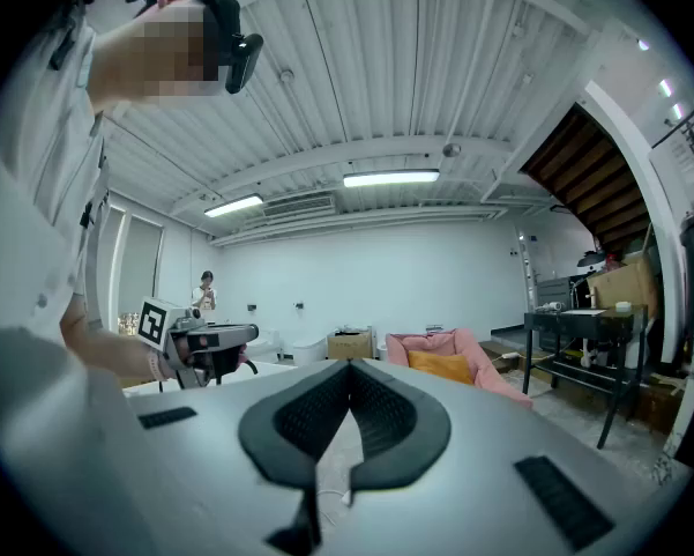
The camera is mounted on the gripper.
<question>please estimate depth for the spot at column 397, row 208</question>
<answer>Depth: 2.74 meters.</answer>
<question>depth from camera for the spot at column 341, row 251</question>
<answer>It's 3.31 meters away.</answer>
<question>How far off is the spot at column 341, row 251 from the spot at column 397, row 208?</question>
<answer>About 1.30 meters.</answer>
<question>Tell me: the spot at column 490, row 141 or the spot at column 439, row 215, which is nearer the camera?</question>
<answer>The nearer one is the spot at column 490, row 141.</answer>
<question>At what distance from the camera does the spot at column 501, row 309 appear?</question>
<answer>2.59 meters from the camera.</answer>
